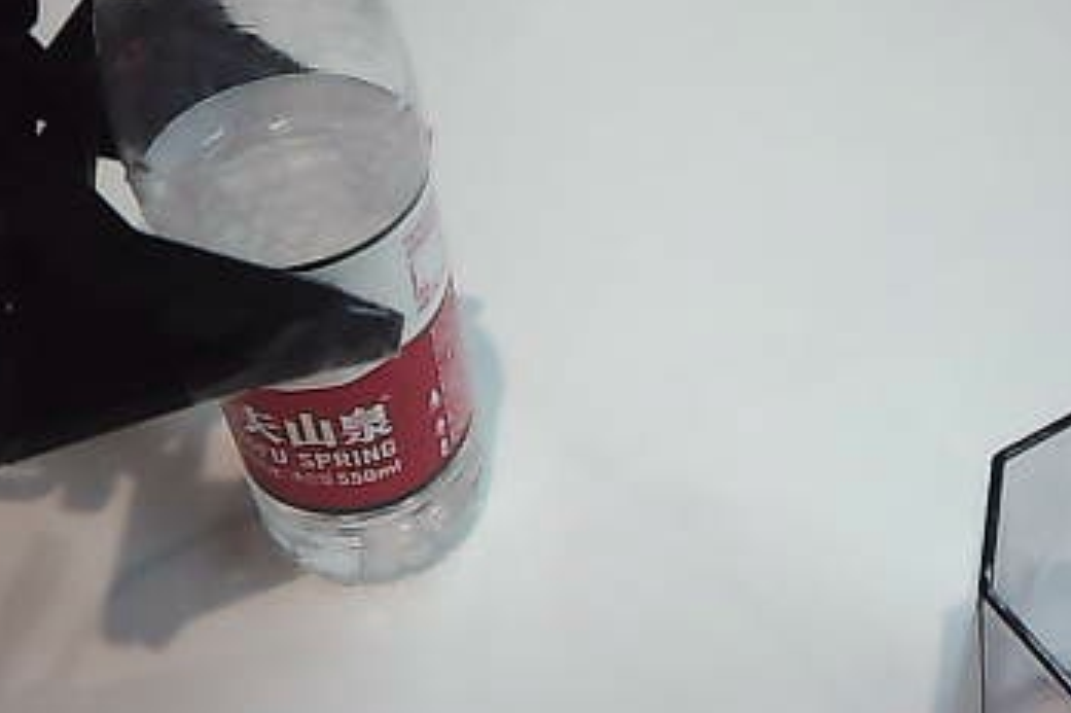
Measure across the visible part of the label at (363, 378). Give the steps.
True size ≈ 6.2 cm
Endpoints: (246, 457), (459, 315)
Size in the image = √((459 - 246)² + (457 - 315)²) = 256 px
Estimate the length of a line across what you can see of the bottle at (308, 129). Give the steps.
True size ≈ 5.6 cm
Endpoints: (136, 197), (412, 89)
Size in the image = √((412 - 136)² + (197 - 89)²) = 296 px
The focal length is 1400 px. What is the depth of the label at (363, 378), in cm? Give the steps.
Distance = focal length · true size / size in the image = 1400 · 6.2 / 256 = 33.9 cm
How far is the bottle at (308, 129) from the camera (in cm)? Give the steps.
Distance = focal length · true size / size in the image = 1400 · 5.6 / 296 = 26.5 cm
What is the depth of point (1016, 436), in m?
0.41
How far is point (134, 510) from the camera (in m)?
0.41
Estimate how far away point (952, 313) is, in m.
0.45
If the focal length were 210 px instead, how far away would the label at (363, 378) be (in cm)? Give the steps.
Distance = focal length · true size / size in the image = 210 · 6.2 / 256 = 5.1 cm
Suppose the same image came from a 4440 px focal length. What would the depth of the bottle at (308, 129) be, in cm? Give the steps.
Distance = focal length · true size / size in the image = 4440 · 5.6 / 296 = 84.0 cm
